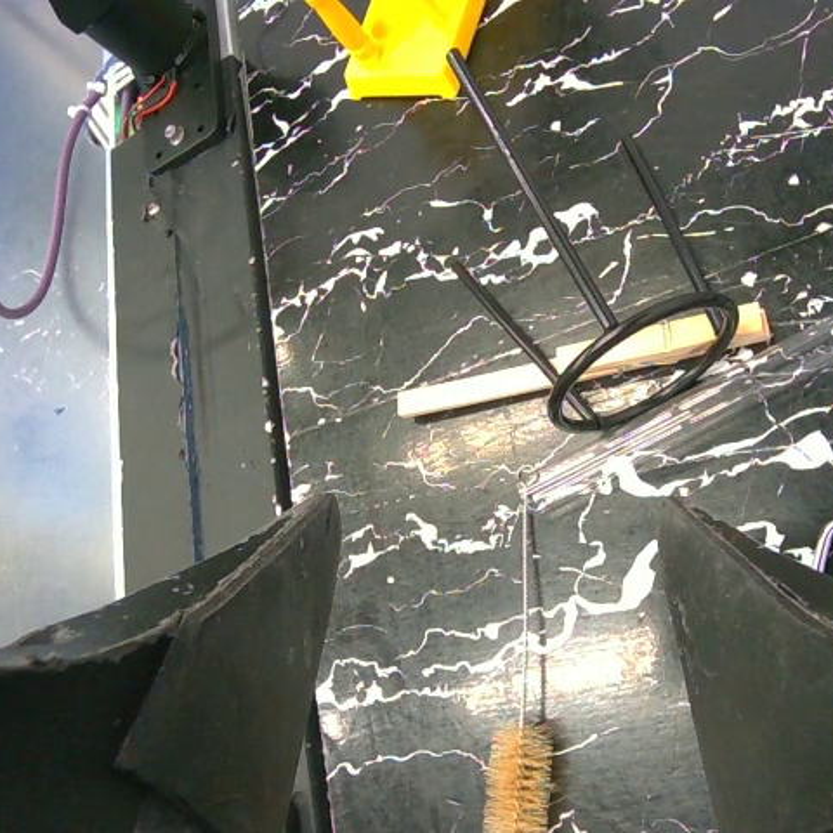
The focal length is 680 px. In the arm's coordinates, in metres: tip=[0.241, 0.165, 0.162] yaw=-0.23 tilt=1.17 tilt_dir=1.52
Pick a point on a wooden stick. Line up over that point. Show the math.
Wooden stick: at (677, 339)
Where the gripper would land: (641, 559)
Gap right in the image ≈ 0.024 m
Gap up in the image ≈ 0.089 m
Image right, in the arm's axes = (cos(yaw), sin(yaw)) = (cos(-0.23), sin(-0.23)) = (0.974, -0.228)
Image up, in the arm's axes = (-sin(yaw), cos(yaw)) = (0.228, 0.974)
Move = gap right * image right + gap up * image up = 0.024 * (0.974, -0.228) + 0.089 * (0.228, 0.974) = (0.044, 0.081) m
New position = tip + move = (0.241, 0.165) + (0.044, 0.081) = (0.285, 0.246) m
Distance to move = sqrt(0.044^2 + 0.081^2) = 0.092 m
Already lined up (within 0.02 m)? 0.092 >= 0.02, so no
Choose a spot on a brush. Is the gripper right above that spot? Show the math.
Brush: at (519, 776)
Where the gripper would land: (641, 559)
Gap right in the image ≈ -0.051 m
Gap up in the image ≈ -0.086 m
Image right, in the arm's axes = (cos(yaw), sin(yaw)) = (cos(-0.23), sin(-0.23)) = (0.974, -0.228)
Image up, in the arm's axes = (-sin(yaw), cos(yaw)) = (0.228, 0.974)
Move = gap right * image right + gap up * image up = -0.051 * (0.974, -0.228) + (-0.086) * (0.228, 0.974) = (-0.069, -0.072) m
New position = tip + move = (0.241, 0.165) + (-0.069, -0.072) = (0.172, 0.093) m
Distance to move = sqrt((-0.069)^2 + (-0.072)^2) = 0.100 m
Lined up (within 0.02 m)? 0.100 >= 0.02, so no
